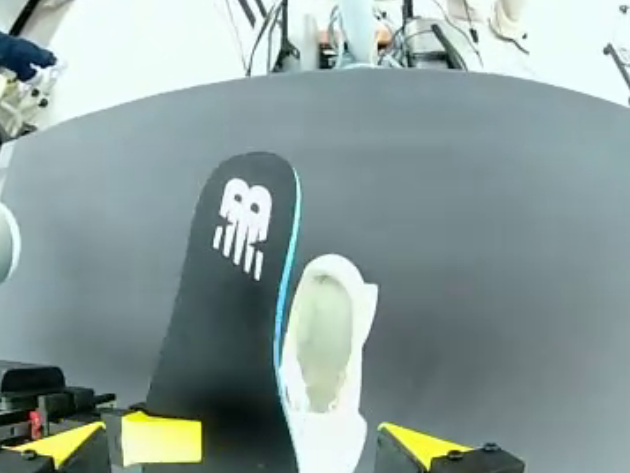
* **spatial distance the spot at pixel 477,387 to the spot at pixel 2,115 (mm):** 2741
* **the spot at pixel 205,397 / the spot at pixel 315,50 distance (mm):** 1257
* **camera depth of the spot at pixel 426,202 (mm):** 476
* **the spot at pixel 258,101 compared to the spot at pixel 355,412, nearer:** spot at pixel 355,412
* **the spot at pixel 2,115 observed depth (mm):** 1710
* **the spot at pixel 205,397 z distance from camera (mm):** 165
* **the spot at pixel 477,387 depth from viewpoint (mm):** 398
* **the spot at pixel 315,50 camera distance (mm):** 1188
